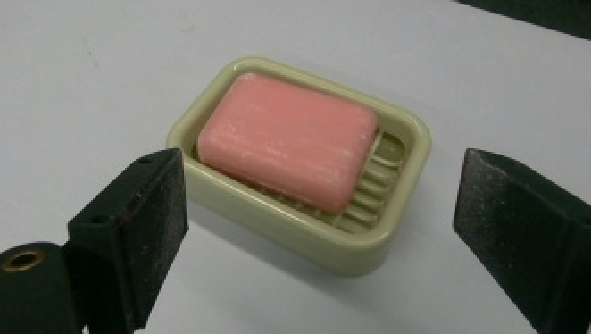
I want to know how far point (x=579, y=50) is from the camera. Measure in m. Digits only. 0.271
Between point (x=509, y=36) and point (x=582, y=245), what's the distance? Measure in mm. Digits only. 260
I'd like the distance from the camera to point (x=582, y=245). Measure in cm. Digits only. 6.8
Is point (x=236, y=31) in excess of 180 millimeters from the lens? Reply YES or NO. YES
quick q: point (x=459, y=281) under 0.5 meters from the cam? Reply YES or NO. YES
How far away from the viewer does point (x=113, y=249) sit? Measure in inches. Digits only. 2.6
